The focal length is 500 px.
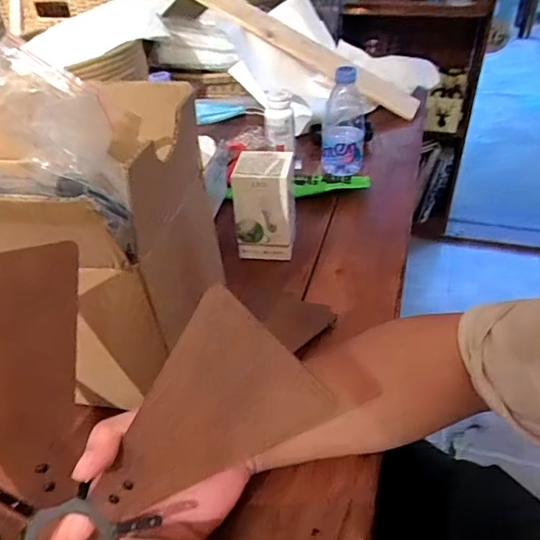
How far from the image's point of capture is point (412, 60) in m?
0.970

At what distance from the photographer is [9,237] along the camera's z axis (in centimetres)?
32.7

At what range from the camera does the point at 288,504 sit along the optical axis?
38.9cm

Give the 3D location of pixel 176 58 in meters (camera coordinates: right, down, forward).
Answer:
(-0.178, -0.402, 0.943)

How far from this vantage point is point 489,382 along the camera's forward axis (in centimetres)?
38.9

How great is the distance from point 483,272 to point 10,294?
1643mm

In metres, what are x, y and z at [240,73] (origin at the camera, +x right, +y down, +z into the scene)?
(-0.056, -0.369, 0.931)

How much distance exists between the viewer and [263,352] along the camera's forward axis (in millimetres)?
287

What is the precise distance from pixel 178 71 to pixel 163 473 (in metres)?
0.841

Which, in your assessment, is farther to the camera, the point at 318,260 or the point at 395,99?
the point at 395,99

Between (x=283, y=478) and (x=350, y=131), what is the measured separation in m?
0.528

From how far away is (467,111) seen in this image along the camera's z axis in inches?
57.13

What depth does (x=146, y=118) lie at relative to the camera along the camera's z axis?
44.6 cm

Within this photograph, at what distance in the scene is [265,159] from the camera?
593 millimetres

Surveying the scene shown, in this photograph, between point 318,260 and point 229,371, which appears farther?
point 318,260

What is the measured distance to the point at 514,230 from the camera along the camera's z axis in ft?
6.042

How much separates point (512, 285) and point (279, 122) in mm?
1220

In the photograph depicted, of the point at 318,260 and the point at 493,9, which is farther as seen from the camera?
the point at 493,9

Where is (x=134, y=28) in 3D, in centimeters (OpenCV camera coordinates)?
(-25.0, -44.7, 91.7)

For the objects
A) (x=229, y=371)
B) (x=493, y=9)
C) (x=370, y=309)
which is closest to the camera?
(x=229, y=371)

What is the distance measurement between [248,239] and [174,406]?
0.346m

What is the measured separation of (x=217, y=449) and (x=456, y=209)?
68.72 inches

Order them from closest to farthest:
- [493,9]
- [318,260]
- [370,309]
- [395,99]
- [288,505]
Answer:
[288,505] → [370,309] → [318,260] → [395,99] → [493,9]
